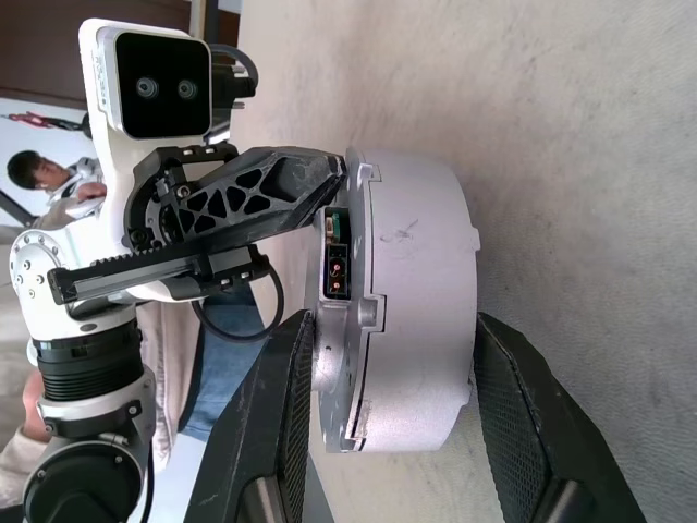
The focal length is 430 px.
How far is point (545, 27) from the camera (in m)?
0.114
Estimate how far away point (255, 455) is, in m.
0.061
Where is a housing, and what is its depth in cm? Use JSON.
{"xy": [426, 304], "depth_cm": 8.4}
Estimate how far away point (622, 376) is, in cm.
9.0
